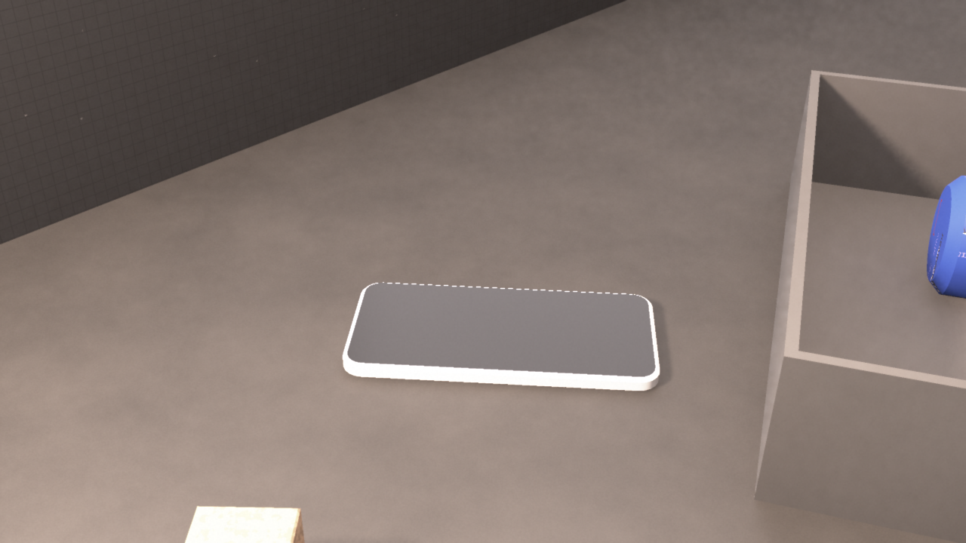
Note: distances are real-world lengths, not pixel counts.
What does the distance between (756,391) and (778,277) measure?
105mm

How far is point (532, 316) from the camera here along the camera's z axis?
20.96 inches

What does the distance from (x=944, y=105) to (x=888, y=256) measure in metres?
0.104

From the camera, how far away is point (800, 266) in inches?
17.71

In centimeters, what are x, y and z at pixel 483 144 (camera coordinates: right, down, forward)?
(0.0, -8.7, 71.8)

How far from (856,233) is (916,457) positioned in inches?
9.41

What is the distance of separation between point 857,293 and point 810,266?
0.106ft

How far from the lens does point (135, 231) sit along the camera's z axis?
615mm

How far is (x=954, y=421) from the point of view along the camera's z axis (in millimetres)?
390

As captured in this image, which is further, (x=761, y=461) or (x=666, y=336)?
(x=666, y=336)

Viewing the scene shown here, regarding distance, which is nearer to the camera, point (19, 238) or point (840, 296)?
point (840, 296)

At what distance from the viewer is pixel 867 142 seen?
2.120ft

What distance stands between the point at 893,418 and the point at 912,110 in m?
0.295

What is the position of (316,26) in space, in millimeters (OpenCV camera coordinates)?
(-138, -203, 868)

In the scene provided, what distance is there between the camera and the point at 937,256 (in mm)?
546

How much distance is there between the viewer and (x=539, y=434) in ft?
1.540

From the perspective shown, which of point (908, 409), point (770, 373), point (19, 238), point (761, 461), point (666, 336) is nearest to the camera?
point (908, 409)

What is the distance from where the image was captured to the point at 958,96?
24.27 inches

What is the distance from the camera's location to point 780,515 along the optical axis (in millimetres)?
429

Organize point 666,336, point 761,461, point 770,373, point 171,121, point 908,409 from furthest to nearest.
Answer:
point 171,121
point 666,336
point 770,373
point 761,461
point 908,409

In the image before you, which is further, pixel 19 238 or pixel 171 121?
pixel 171 121

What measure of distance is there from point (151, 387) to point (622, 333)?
22.8 cm

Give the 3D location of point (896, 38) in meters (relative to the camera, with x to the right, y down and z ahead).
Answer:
(0.356, -0.201, 0.902)
